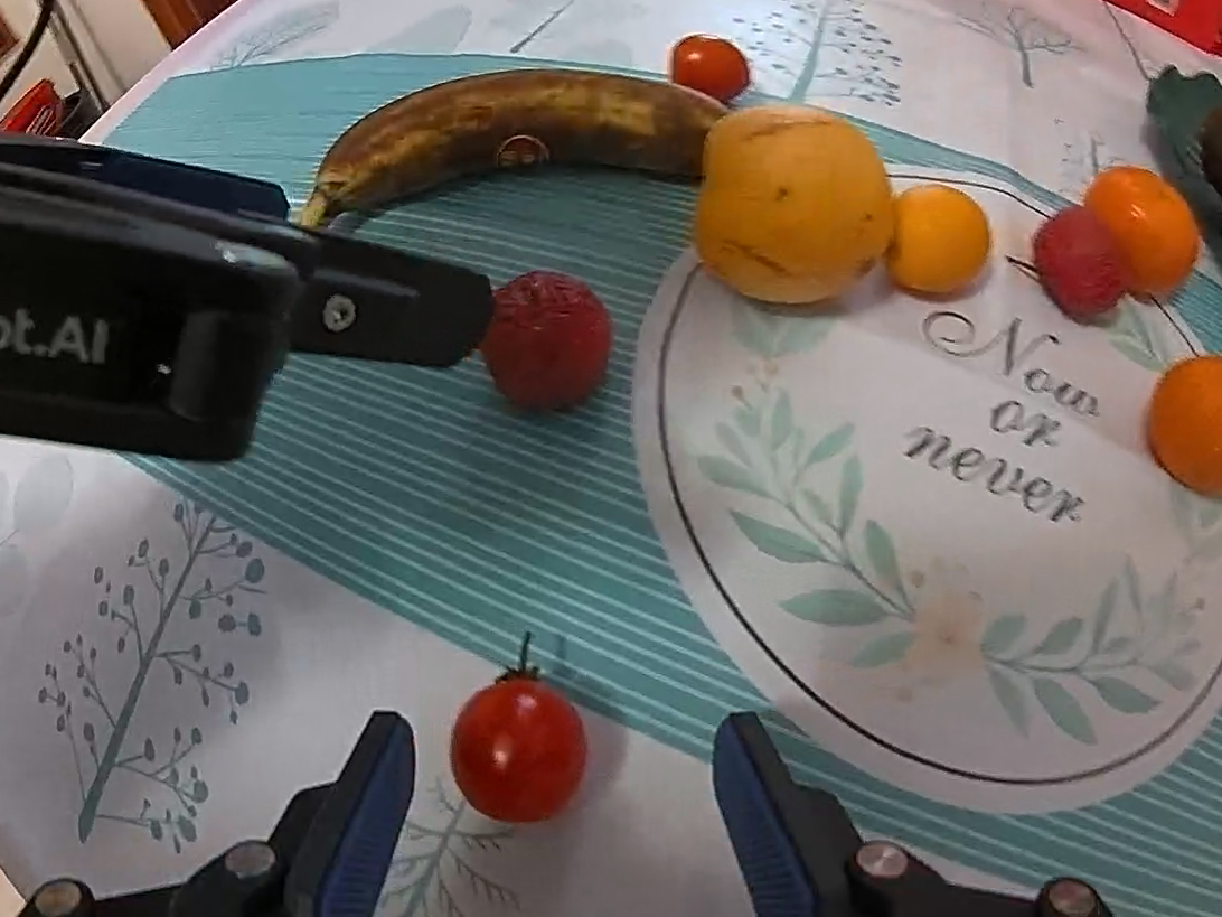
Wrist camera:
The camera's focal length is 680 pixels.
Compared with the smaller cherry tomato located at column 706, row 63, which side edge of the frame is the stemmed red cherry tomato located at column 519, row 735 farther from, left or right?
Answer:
Right
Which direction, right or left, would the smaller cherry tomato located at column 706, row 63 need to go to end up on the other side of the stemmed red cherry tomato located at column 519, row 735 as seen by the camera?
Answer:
Left
